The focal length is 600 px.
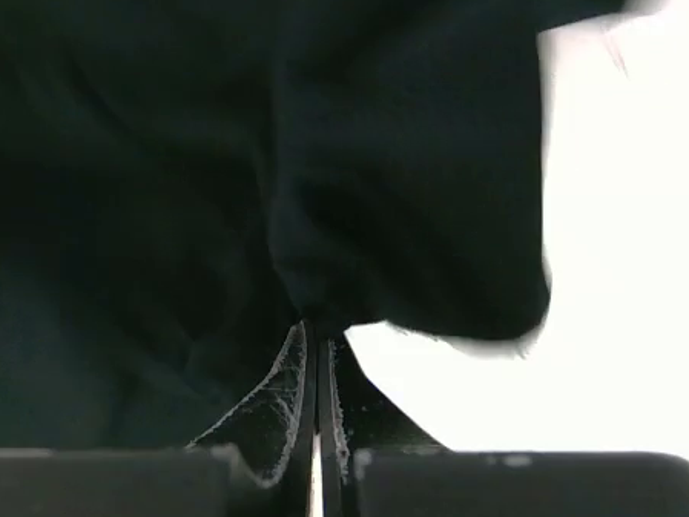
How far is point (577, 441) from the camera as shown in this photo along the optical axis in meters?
0.20

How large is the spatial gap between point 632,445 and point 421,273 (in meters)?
0.09

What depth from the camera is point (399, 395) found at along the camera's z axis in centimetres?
20.7

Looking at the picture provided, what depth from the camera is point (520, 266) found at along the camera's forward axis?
0.591 feet

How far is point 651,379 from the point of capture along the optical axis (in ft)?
0.60

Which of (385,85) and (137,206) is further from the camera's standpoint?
(137,206)

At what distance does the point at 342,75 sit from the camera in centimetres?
17.0

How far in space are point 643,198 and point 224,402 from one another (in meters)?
0.14

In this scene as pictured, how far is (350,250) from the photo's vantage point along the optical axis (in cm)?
18.2

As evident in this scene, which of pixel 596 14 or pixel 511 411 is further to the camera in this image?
pixel 511 411

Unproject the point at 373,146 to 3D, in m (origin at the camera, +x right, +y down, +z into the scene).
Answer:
(0.008, -0.032, 0.173)

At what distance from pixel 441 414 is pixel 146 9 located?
0.16 m

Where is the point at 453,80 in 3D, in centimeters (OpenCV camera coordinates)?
(2.9, -4.8, 16.3)

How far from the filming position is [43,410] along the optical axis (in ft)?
0.73

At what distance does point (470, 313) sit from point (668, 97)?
3.10 inches

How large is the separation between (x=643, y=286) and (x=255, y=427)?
13.2 centimetres

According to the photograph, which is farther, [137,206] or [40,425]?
[40,425]

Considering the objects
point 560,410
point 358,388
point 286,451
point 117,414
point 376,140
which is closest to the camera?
point 286,451

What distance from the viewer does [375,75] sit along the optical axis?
0.551ft

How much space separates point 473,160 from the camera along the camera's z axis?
0.17m

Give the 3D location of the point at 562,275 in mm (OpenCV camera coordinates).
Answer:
(64, 5, 177)

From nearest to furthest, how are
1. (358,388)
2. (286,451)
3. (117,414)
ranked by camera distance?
(286,451) < (358,388) < (117,414)
